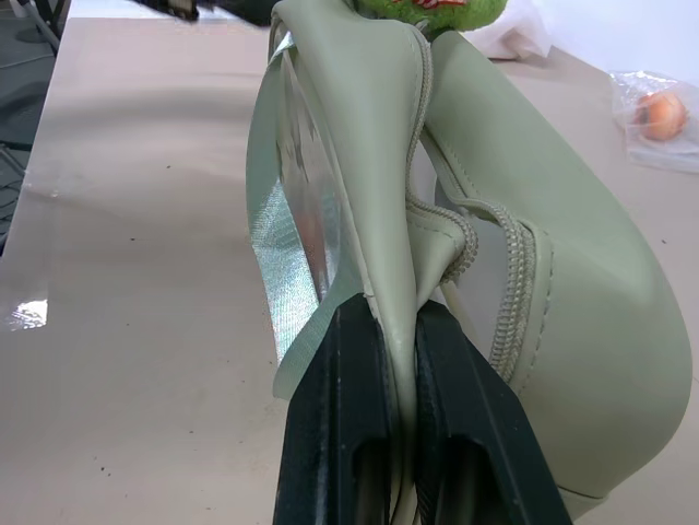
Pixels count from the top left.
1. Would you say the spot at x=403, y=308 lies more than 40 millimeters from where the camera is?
yep
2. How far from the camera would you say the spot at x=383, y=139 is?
98 millimeters
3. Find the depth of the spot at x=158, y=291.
258 millimeters
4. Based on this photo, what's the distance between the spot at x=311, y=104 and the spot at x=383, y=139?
36 millimeters
